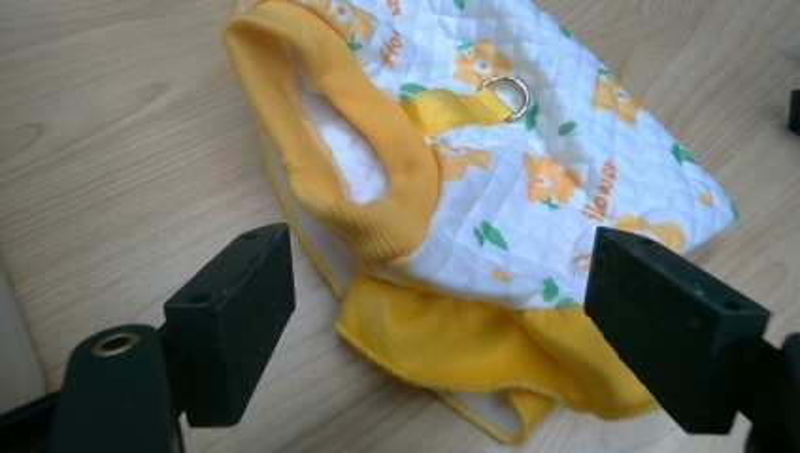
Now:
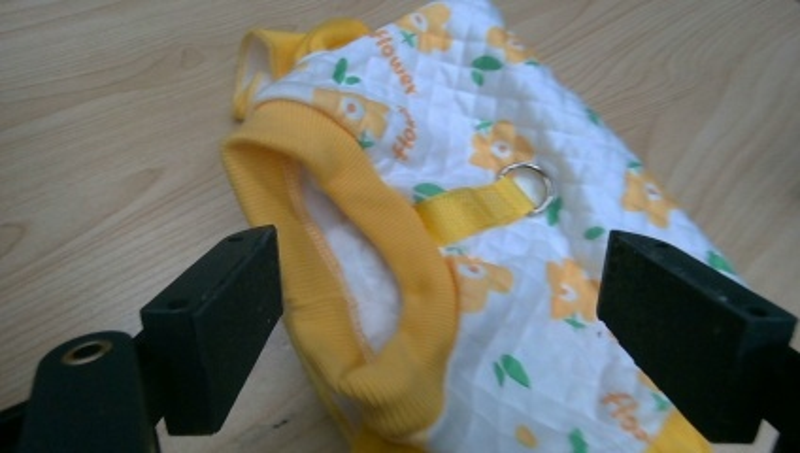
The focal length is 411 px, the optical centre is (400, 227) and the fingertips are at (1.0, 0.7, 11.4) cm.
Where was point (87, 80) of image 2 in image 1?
[97, 10]
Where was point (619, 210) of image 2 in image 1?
[590, 108]
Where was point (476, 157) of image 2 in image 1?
[459, 73]
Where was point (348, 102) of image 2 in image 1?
[338, 5]
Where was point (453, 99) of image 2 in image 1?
[437, 22]
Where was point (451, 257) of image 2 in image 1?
[435, 144]
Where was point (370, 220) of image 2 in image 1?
[360, 112]
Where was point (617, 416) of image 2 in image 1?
[586, 268]
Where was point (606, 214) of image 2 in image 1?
[577, 111]
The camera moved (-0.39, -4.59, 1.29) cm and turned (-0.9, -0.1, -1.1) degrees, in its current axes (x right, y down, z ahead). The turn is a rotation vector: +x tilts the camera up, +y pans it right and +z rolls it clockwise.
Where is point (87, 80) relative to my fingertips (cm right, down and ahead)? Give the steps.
Same point in image 1: (97, 10)
Lens distortion: small
Corrected for the turn = (97, 10) rotated by (0.9, 0.1, 1.1) degrees = (100, -4)
Disparity in y = -4 − 80 = -84 px
Pixels from centre = -4 − 227 = -231 px
Depth = (focal length × move down − pixels from centre × move ahead) ÷ disparity = (411 × (-4.59) − (-231) × 1.29) ÷ (-84) = (-1886.49 − (-297.99)) ÷ (-84) = -1588.5 ÷ (-84) = 18.9 cm
Right of the camera ≈ -14.6 cm
Down from the camera ≈ -6.8 cm
Offset = (right, down, depth) − fingertips = (-14.6, -6.8, 18.9) − (1.0, 0.7, 11.4) = (-15.6, -7.5, 7.5) cm
Between the fingers? no
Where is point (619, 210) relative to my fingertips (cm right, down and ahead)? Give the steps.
Same point in image 1: (590, 108)
Lens distortion: small
Corrected for the turn = (590, 108) rotated by (0.9, 0.1, 1.1) degrees = (594, 105)
Disparity in y = 105 − 210 = -105 px
Pixels from centre = 105 − 227 = -122 px
Depth = (focal length × move down − pixels from centre × move ahead) ÷ disparity = (411 × (-4.59) − (-122) × 1.29) ÷ (-105) = (-1886.49 − (-157.38)) ÷ (-105) = -1729.11 ÷ (-105) = 16.5 cm
Right of the camera = (x − centre x) × depth ÷ focal length = (619 − 400) × 16.5 ÷ 411 = 8.8 cm
Down from the camera = (y − centre y) × depth ÷ focal length = (210 − 227) × 16.5 ÷ 411 = -0.7 cm
Offset = (right, down, depth) − fingertips = (8.8, -0.7, 16.5) − (1.0, 0.7, 11.4) = (7.8, -1.4, 5.1) cm
Between the fingers? no
